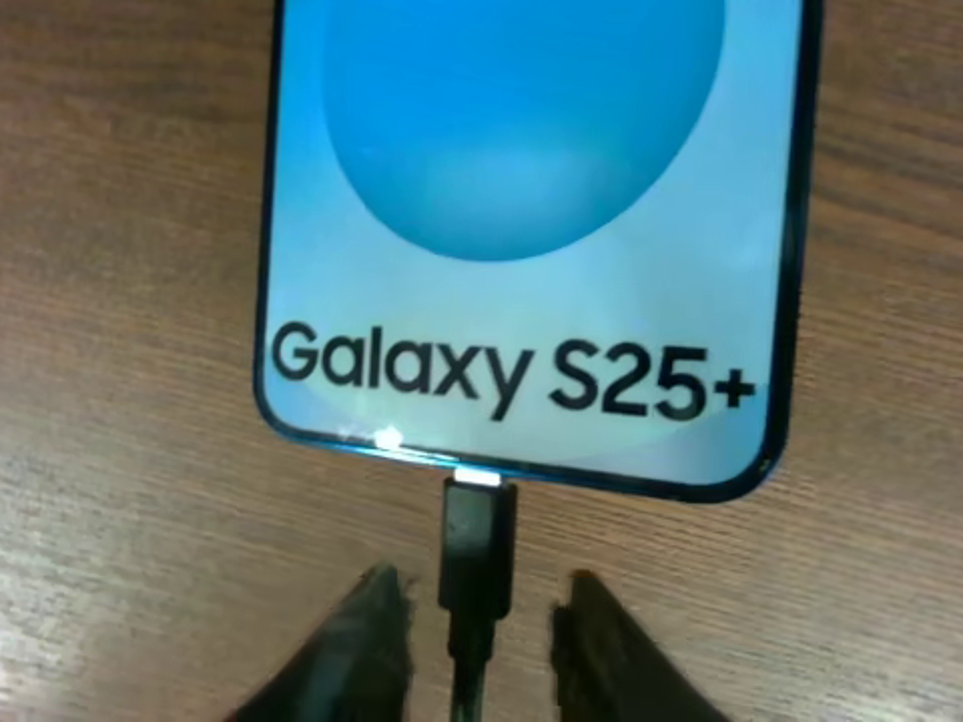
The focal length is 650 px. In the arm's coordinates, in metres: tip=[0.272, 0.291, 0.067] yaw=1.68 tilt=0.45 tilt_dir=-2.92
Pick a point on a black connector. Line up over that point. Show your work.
Black connector: at (478, 552)
Going straight down, the gripper lands at: (486, 598)
Gap right in the picture ≈ -0.001 m
Gap up in the picture ≈ 0.008 m
Picture right, in the arm's axes = (cos(yaw), sin(yaw)) = (cos(1.68), sin(1.68)) = (-0.109, 0.994)
Picture up, in the arm's axes = (-sin(yaw), cos(yaw)) = (-0.994, -0.109)
Move = gap right × picture right + gap up × picture up = -0.001 × (-0.109, 0.994) + 0.008 × (-0.994, -0.109) = (-0.008, -0.002) m
Goal = tip + move = (0.272, 0.291) + (-0.008, -0.002) = (0.264, 0.289) m
Length of the move = √((-0.008)² + (-0.002)²) = 0.008 m
Lined up to begin with (within 0.02 m)? 0.008 < 0.02, so yes
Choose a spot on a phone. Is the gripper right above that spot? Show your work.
Phone: at (540, 151)
Going straight down, the gripper lands at: (486, 598)
Gap right in the picture ≈ 0.007 m
Gap up in the picture ≈ 0.060 m
Picture right, in the arm's axes = (cos(yaw), sin(yaw)) = (cos(1.68), sin(1.68)) = (-0.109, 0.994)
Picture up, in the arm's axes = (-sin(yaw), cos(yaw)) = (-0.994, -0.109)
Move = gap right × picture right + gap up × picture up = 0.007 × (-0.109, 0.994) + 0.060 × (-0.994, -0.109) = (-0.060, 0.000) m
Goal = tip + move = (0.272, 0.291) + (-0.060, 0.000) = (0.212, 0.291) m
Length of the move = √((-0.060)² + 0.000²) = 0.060 m
Lined up (within 0.02 m)? 0.060 ≥ 0.02, so no
